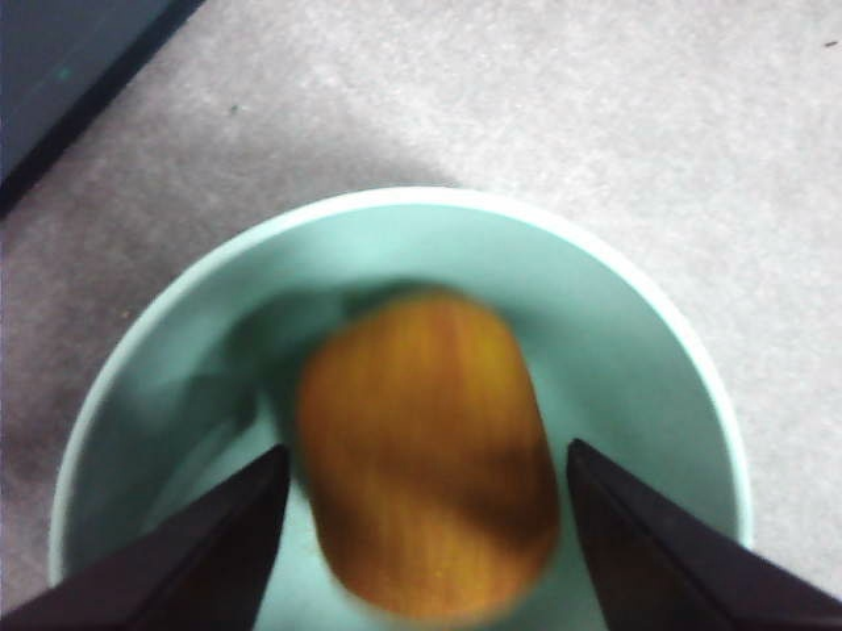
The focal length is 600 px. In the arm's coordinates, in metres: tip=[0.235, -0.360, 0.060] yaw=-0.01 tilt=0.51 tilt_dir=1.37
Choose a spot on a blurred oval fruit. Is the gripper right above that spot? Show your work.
Blurred oval fruit: pixel (424, 454)
Going straight down, the gripper lands at: (436, 459)
Error right in the image ≈ -0.004 m
Error up in the image ≈ 0.002 m
Image right, in the arm's axes = (cos(yaw), sin(yaw)) = (cos(-0.01), sin(-0.01)) = (1.000, -0.010)
Image up, in the arm's axes = (-sin(yaw), cos(yaw)) = (0.010, 1.000)
Move = error right × image right + error up × image up = -0.004 × (1.000, -0.010) + 0.002 × (0.010, 1.000) = (-0.004, 0.002) m
New position = tip + move = (0.235, -0.360) + (-0.004, 0.002) = (0.231, -0.358) m
Length of the move = √((-0.004)² + 0.002²) = 0.004 m
Lined up (within 0.02 m)? 0.004 < 0.02, so yes
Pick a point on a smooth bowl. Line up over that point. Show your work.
Smooth bowl: pixel (632, 329)
Going straight down, the gripper lands at: (436, 459)
Error right in the image ≈ 0.039 m
Error up in the image ≈ 0.025 m
Image right, in the arm's axes = (cos(yaw), sin(yaw)) = (cos(-0.01), sin(-0.01)) = (1.000, -0.010)
Image up, in the arm's axes = (-sin(yaw), cos(yaw)) = (0.010, 1.000)
Move = error right × image right + error up × image up = 0.039 × (1.000, -0.010) + 0.025 × (0.010, 1.000) = (0.039, 0.025) m
New position = tip + move = (0.235, -0.360) + (0.039, 0.025) = (0.274, -0.335) m
Length of the move = √(0.039² + 0.025²) = 0.046 m
Lined up before the move (within 0.02 m)? 0.046 ≥ 0.02, so no
